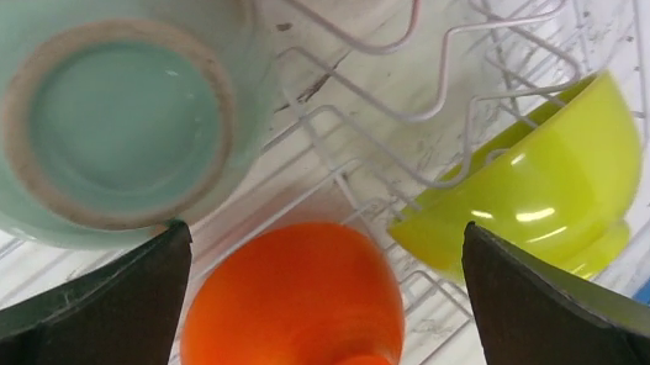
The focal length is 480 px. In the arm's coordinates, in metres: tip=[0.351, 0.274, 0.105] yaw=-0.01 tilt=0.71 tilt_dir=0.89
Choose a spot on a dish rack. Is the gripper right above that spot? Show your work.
Dish rack: pixel (432, 59)
Going straight down, the gripper lands at: (233, 160)
Error right in the image ≈ 0.113 m
Error up in the image ≈ 0.040 m
Image right, in the arm's axes = (cos(yaw), sin(yaw)) = (cos(-0.01), sin(-0.01)) = (1.000, -0.010)
Image up, in the arm's axes = (-sin(yaw), cos(yaw)) = (0.010, 1.000)
Move = error right * image right + error up * image up = 0.113 * (1.000, -0.010) + 0.040 * (0.010, 1.000) = (0.113, 0.039) m
Target = tip + move = (0.351, 0.274) + (0.113, 0.039) = (0.464, 0.313) m
Length of the move = sqrt(0.113^2 + 0.039^2) = 0.120 m
Lined up (within 0.02 m)? 0.120 >= 0.02, so no
